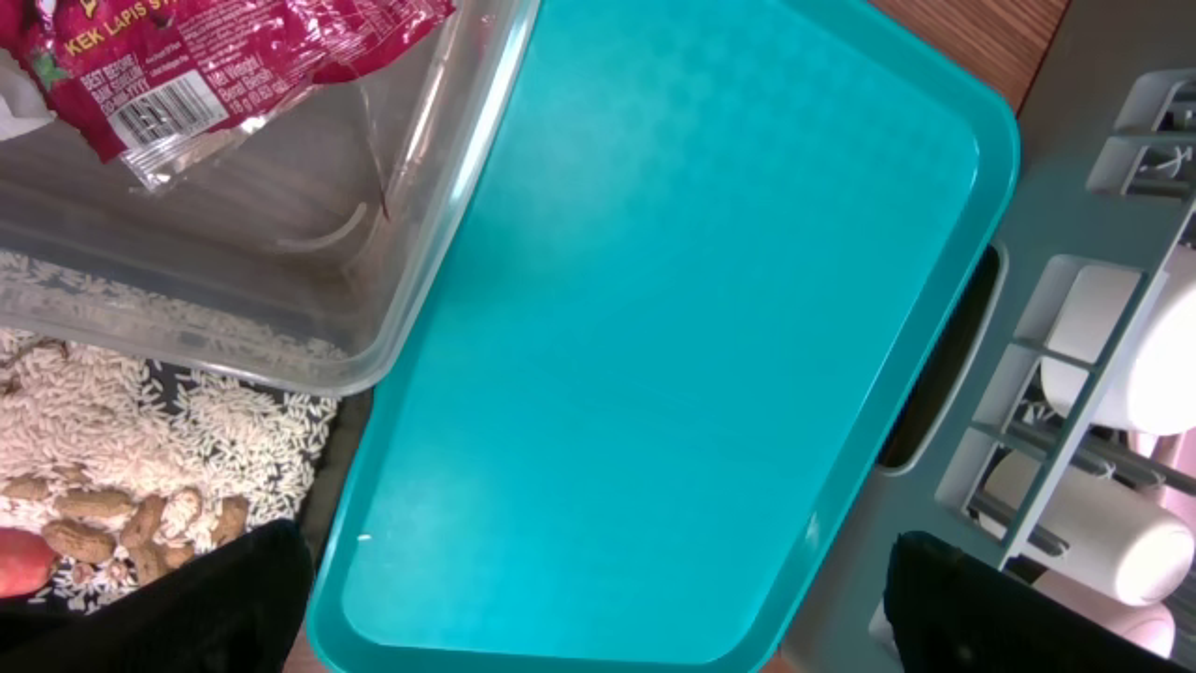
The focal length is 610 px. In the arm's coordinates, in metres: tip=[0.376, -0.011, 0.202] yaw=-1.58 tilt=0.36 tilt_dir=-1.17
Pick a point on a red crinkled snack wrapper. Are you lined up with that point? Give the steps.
Red crinkled snack wrapper: at (152, 68)
Where the gripper would land: (453, 277)
Gap right in the image ≈ -0.096 m
Gap up in the image ≈ 0.083 m
Image right, in the arm's axes = (cos(yaw), sin(yaw)) = (cos(-1.58), sin(-1.58)) = (-0.009, -1.000)
Image up, in the arm's axes = (-sin(yaw), cos(yaw)) = (1.000, -0.009)
Move = gap right * image right + gap up * image up = -0.096 * (-0.009, -1.000) + 0.083 * (1.000, -0.009) = (0.084, 0.095) m
Goal = tip + move = (0.376, -0.011) + (0.084, 0.095) = (0.460, 0.084) m
Length of the move = sqrt(0.084^2 + 0.095^2) = 0.127 m
Lined up (within 0.02 m)? 0.127 >= 0.02, so no
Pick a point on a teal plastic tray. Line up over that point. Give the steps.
Teal plastic tray: at (744, 187)
Where the gripper would land: (453, 277)
Gap right in the image ≈ 0.150 m
Gap up in the image ≈ 0.039 m
Image right, in the arm's axes = (cos(yaw), sin(yaw)) = (cos(-1.58), sin(-1.58)) = (-0.009, -1.000)
Image up, in the arm's axes = (-sin(yaw), cos(yaw)) = (1.000, -0.009)
Move = gap right * image right + gap up * image up = 0.150 * (-0.009, -1.000) + 0.039 * (1.000, -0.009) = (0.038, -0.150) m
Goal = tip + move = (0.376, -0.011) + (0.038, -0.150) = (0.414, -0.161) m
Length of the move = sqrt(0.038^2 + (-0.150)^2) = 0.155 m
Lined up before moving (within 0.02 m)? 0.155 >= 0.02, so no
